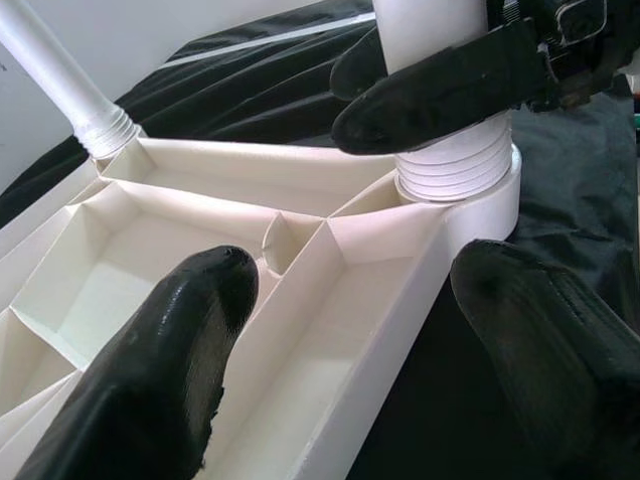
Please compute the straight-line distance between point (29, 57) and point (376, 255). (Unit: centimetres) Tell me briefly. 31.0 cm
How far off is point (418, 402) from point (285, 391), in centimetres? Tell me briefly. Estimated: 5.5 cm.
Measure point (586, 182) to point (401, 33), straight line. (Unit: centimetres) Tell me briefly. Close to 14.4 cm.
How far from the camera would you say point (601, 329) is, in centimetres? Tell me briefly. It's 6.1 cm away.
From this vantage point, how far off is point (376, 255), in centimetres? Tell me briefly. Approximately 19.4 cm.
